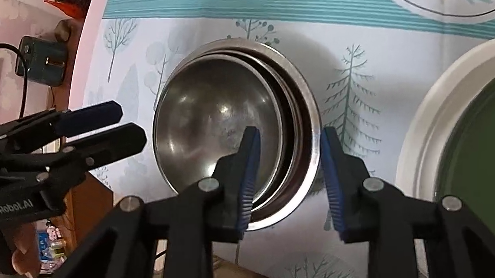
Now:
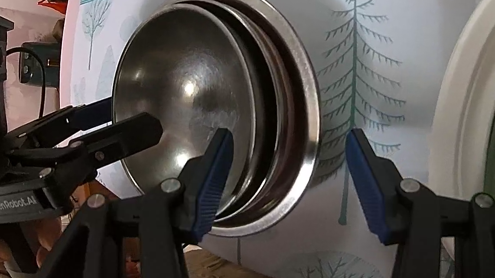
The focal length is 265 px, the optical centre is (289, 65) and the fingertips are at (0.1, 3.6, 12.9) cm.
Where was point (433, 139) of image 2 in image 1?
[399, 167]
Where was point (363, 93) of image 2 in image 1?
[350, 132]
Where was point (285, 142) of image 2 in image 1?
[295, 163]
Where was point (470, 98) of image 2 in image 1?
[428, 140]
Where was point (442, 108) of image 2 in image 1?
[407, 146]
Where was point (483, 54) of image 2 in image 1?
[442, 109]
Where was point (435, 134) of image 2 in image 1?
[400, 164]
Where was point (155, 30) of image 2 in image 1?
[199, 68]
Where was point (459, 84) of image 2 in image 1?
[421, 130]
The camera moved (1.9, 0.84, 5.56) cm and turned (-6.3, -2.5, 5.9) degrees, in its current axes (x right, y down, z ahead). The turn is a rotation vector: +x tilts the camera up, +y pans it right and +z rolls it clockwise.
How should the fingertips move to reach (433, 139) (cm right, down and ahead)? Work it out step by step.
In image 1: (399, 167)
Lens distortion: large, but it has little effect on this depth
Corrected for the turn = (399, 167) rotated by (6.3, 2.5, -5.9) degrees = (417, 124)
Disparity in x = 417 − 433 = -16 px
Pixels from centre = 417 − 289 = 128 px
Depth = (focal length × move right − pixels from centre × move ahead) / disparity = (265 × 1.9 − 128 × 5.56) / (-16) = (503.5 − 711.68) / (-16) = -208.18 / (-16) = 13.0 cm
Right of the camera ≈ 8.1 cm
Down from the camera ≈ 4.2 cm
Offset = (right, down, depth) − fingertips = (8.1, 4.2, 13.0) − (0.1, 3.6, 12.9) = (8.0, 0.6, 0.1) cm
Between the fingers? no
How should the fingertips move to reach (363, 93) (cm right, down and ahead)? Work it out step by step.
In image 1: (350, 132)
Lens distortion: small
Corrected for the turn = (350, 132) rotated by (6.3, 2.5, -5.9) degrees = (366, 95)
Disparity in x = 366 − 363 = 3 px, too small to triangulate
Depth by eye ≈ 15.5 cm
Right of the camera ≈ 4.5 cm
Down from the camera ≈ 1.7 cm
Offset = (right, down, depth) − fingertips = (4.5, 1.7, 15.5) − (0.1, 3.6, 12.9) = (4.4, -1.9, 2.6) cm
Between the fingers? no
